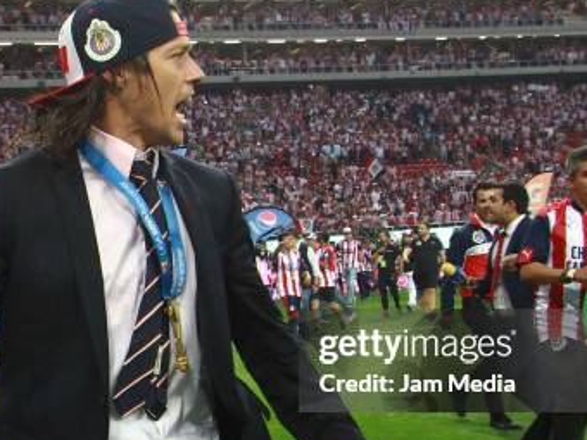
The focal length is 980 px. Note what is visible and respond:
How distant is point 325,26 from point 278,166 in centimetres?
1318

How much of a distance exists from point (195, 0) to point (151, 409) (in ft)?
172

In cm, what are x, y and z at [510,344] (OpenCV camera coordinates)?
(117, 68, 544)

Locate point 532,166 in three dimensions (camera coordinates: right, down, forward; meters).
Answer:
(11.01, -2.46, 46.67)

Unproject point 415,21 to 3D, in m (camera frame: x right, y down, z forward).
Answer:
(6.72, -11.05, 55.73)

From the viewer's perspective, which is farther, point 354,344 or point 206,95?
point 206,95

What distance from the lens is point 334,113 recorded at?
161 feet

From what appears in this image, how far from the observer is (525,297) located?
8355 mm

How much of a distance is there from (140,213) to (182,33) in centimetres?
47

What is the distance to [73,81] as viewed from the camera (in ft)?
7.53

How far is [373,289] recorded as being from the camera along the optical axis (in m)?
31.4

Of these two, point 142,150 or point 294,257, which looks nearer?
point 142,150

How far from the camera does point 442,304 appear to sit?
14119 millimetres

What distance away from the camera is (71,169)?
2220 millimetres

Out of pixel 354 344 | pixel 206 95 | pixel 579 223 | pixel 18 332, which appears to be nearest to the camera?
pixel 18 332

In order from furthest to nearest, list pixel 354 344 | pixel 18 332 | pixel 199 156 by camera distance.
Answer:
pixel 199 156 → pixel 354 344 → pixel 18 332

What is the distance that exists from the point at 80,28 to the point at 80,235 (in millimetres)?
505

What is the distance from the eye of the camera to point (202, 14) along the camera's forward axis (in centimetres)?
5353

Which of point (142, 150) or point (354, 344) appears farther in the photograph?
point (354, 344)

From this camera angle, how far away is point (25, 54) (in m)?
47.6

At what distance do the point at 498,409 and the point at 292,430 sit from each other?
6.66m

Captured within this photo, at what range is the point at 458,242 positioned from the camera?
995 centimetres

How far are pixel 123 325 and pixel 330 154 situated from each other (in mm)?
42670
